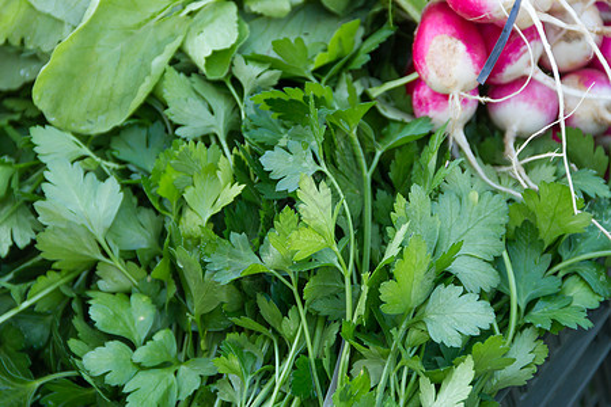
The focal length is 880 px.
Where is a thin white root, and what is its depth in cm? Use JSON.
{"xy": [516, 162], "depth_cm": 35.9}
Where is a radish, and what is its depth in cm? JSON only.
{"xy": [455, 118], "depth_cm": 36.4}
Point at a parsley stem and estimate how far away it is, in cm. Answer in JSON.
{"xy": [511, 297], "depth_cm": 32.4}
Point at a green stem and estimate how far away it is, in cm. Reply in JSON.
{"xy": [364, 200], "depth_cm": 34.0}
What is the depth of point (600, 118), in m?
0.380
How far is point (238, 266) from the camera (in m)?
0.312
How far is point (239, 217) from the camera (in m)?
0.336
